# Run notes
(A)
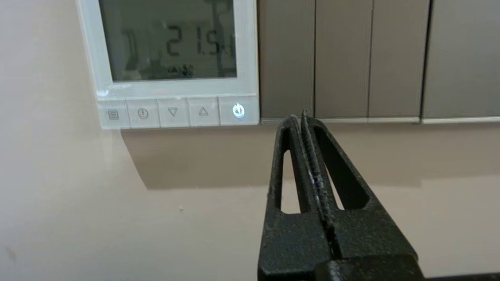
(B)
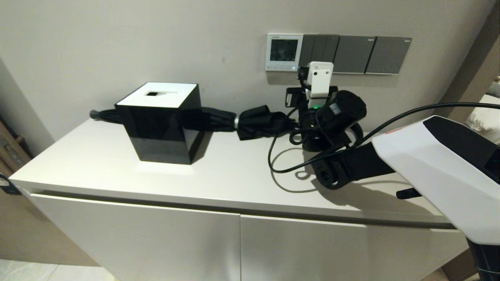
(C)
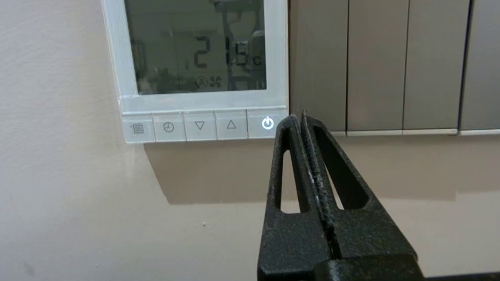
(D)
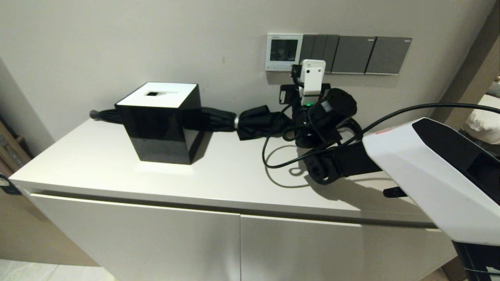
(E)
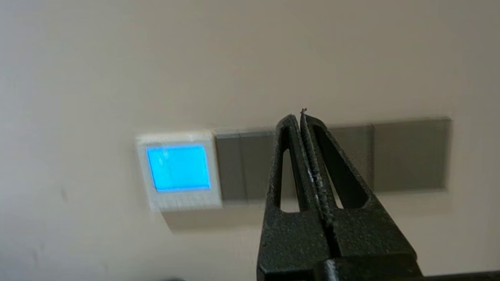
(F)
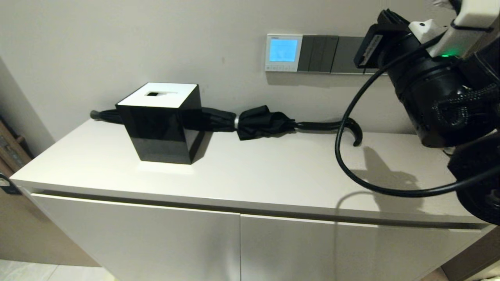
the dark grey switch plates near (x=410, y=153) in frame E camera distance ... 29.8 cm.
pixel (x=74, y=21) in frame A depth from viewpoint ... 15.5 cm.
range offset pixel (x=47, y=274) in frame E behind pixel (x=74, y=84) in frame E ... 7.6 cm.
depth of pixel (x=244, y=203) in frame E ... 33.1 cm.
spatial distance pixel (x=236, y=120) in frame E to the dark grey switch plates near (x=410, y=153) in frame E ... 19.2 cm.
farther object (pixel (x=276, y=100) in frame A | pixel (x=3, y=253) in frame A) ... Pixel (x=3, y=253) in frame A.
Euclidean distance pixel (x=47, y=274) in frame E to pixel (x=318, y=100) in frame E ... 42.3 cm.
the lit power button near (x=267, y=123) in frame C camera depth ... 14.8 cm.
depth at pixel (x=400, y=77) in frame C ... 14.1 cm.
